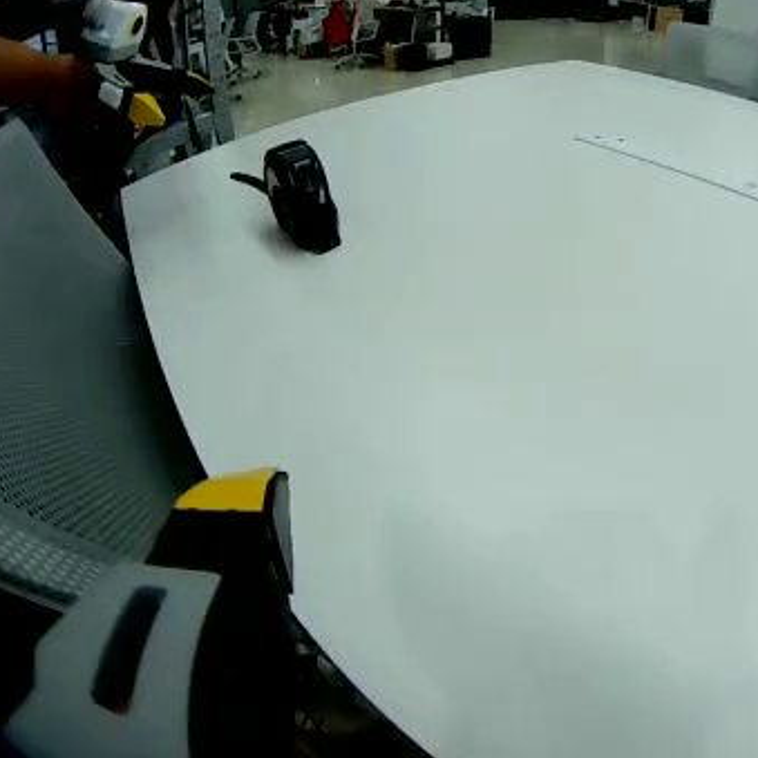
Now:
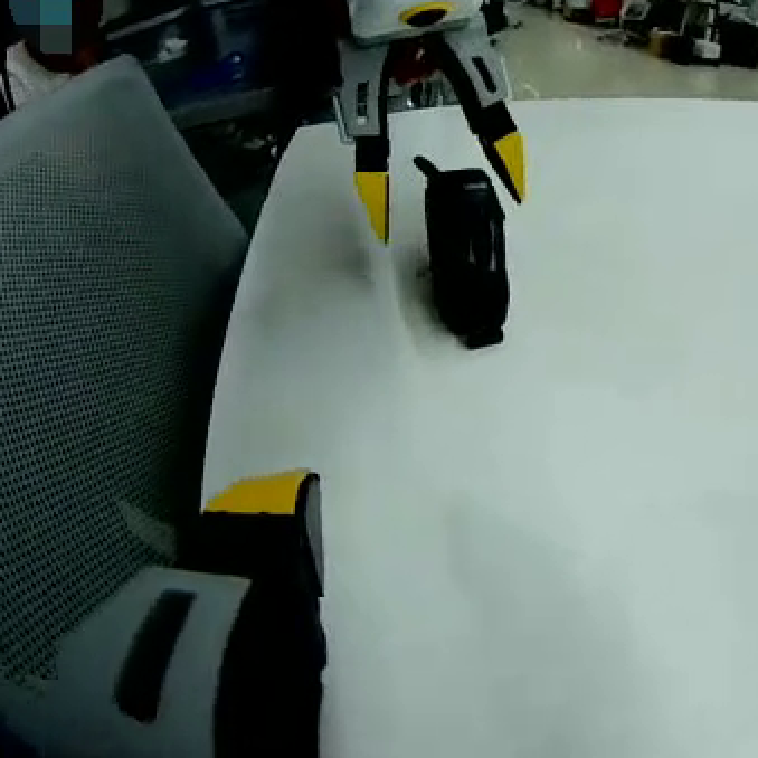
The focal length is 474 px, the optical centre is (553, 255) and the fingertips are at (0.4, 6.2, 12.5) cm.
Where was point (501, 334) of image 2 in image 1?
[340, 240]
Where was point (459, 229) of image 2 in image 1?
[296, 172]
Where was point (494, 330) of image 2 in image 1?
[335, 238]
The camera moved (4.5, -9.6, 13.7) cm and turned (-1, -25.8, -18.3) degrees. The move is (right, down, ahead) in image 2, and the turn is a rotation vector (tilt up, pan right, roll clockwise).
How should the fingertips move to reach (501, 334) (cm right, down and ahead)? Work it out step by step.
Same point in image 1: (340, 240)
Lens distortion: noticeable, but triangulation still works here
Without the rotation = (340, 240) rotated by (1, 25.8, 18.3) degrees = (578, 205)
Parallax in y = 205 - 334 = -129 px
Pixels from centre = 205 - 255 = -50 px
Depth = (focal length × move down - pixels from centre × move ahead) / parallax = (474 × (-9.6) - (-50) × 13.7) / (-129) = (-4550.4 - (-685)) / (-129) = -3865.4 / (-129) = 30.0 cm
Right of the camera = (x - centre x) × depth / focal length = (501 - 553) × 30.0 / 474 = -3.3 cm
Down from the camera = (y - centre y) × depth / focal length = (334 - 255) × 30.0 / 474 = 5.0 cm
From the fingertips = (right, down, depth) - fingertips = (-3.3, 5.0, 30.0) - (0.4, 6.2, 12.5) = (-3.7, -1.2, 17.5) cm
If I closed now, would that point be between the fingertips? no
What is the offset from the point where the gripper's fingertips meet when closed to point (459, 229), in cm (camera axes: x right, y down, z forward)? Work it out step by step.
Same point in image 1: (296, 172)
Lens distortion: too large to triangulate
Depth by eye ≈ 27.4 cm
Right of the camera = (x - centre x) × depth / focal length = (459 - 553) × 27.4 / 474 = -5.4 cm
Down from the camera = (y - centre y) × depth / focal length = (229 - 255) × 27.4 / 474 = -1.5 cm
From the fingertips = (right, down, depth) - fingertips = (-5.4, -1.5, 27.4) - (0.4, 6.2, 12.5) = (-5.8, -7.7, 14.9) cm
If I closed now, would that point be between the fingertips? no
